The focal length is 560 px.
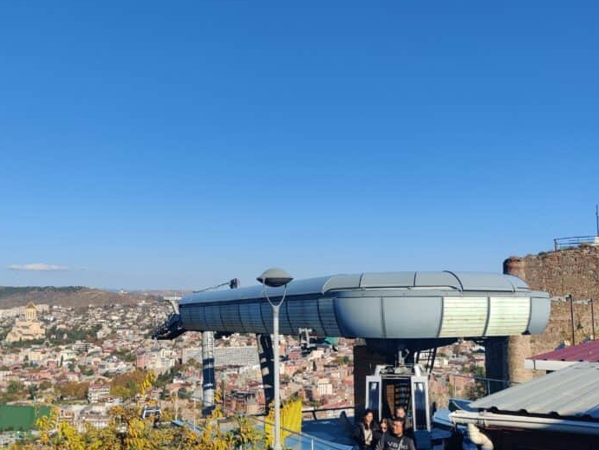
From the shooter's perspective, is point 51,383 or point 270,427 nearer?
point 270,427

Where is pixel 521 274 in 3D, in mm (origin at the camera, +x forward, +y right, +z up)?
(35285, 13885, -3117)

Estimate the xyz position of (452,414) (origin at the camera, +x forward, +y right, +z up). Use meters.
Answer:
(6.26, 1.71, -2.12)

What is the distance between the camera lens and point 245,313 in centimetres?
2337

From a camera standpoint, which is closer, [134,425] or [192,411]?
[134,425]

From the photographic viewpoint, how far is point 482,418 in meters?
6.13

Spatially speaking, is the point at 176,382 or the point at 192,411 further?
the point at 176,382

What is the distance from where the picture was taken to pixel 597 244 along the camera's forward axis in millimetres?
34428

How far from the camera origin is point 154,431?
8727mm

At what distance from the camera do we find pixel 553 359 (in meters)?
10.2

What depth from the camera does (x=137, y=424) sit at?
8.24 metres

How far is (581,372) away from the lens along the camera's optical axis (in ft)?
28.2

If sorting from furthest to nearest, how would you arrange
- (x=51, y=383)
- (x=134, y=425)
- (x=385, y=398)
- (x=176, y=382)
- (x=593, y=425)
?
1. (x=51, y=383)
2. (x=176, y=382)
3. (x=385, y=398)
4. (x=134, y=425)
5. (x=593, y=425)

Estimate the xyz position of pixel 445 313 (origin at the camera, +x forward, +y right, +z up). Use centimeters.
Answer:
(1601, 414, -252)

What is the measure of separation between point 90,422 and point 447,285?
34.9 ft

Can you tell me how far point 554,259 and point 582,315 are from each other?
3621mm

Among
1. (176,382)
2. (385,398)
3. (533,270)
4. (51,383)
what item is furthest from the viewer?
(51,383)

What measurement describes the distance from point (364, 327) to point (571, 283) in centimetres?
2258

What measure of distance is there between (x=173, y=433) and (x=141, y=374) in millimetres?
1913

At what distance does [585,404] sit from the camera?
6130mm

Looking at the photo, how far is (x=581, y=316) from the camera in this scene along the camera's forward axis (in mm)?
32963

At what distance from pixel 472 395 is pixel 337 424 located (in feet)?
60.5

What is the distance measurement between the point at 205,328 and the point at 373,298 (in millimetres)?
13337
